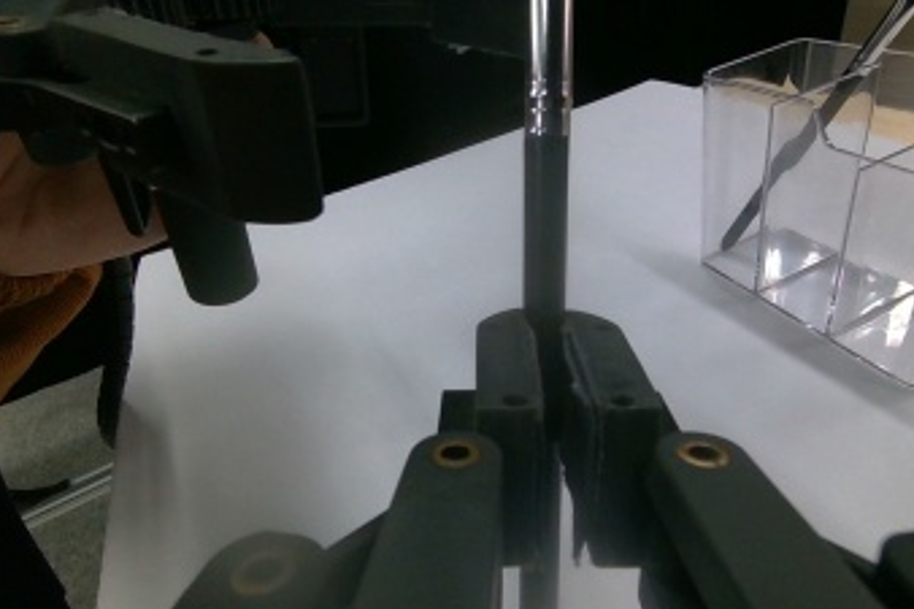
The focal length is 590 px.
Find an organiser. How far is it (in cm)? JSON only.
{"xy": [885, 169], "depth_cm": 19.7}
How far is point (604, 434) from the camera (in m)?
0.07
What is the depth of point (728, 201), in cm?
27.4
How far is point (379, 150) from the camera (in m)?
0.79
